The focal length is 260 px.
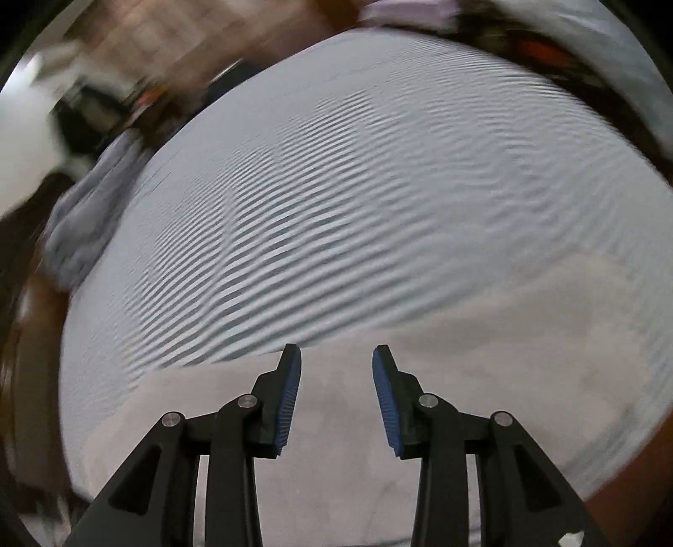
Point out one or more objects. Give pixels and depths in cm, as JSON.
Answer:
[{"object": "pants", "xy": [358, 441], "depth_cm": 16.3}]

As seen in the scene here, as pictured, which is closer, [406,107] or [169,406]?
[169,406]

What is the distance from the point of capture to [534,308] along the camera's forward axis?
148 millimetres

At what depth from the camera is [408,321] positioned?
0.613 feet

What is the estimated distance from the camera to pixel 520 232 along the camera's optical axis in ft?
0.57

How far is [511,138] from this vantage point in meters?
0.21

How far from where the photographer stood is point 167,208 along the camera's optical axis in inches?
19.28

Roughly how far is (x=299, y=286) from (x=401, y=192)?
0.445 feet

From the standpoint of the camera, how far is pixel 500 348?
149mm

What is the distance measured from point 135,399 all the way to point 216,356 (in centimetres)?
18.2

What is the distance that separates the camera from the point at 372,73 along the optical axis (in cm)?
39.9

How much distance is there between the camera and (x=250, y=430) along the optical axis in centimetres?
6.8

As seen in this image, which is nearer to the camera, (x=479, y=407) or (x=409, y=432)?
(x=409, y=432)

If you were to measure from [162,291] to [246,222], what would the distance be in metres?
0.19

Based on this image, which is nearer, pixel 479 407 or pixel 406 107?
pixel 479 407

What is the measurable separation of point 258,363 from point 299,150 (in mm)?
300

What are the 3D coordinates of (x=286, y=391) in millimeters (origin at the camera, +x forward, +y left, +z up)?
(88, 18, -38)

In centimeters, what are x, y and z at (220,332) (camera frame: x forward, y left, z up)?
(25.7, 12.3, -4.9)
